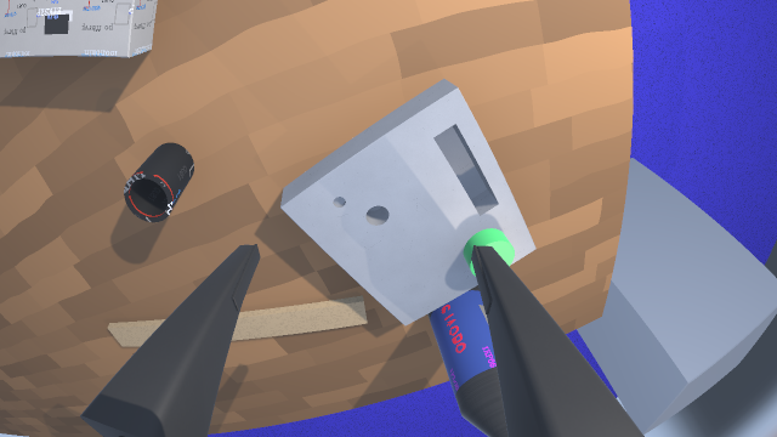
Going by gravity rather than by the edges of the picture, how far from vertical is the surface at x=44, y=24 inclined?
90°.
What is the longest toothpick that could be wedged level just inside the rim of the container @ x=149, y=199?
28 mm.
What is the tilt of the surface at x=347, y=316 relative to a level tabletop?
0°.
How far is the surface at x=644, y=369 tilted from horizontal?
90°.
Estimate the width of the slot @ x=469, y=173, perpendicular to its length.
17 mm.
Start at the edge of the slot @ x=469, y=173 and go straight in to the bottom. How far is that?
23 mm.
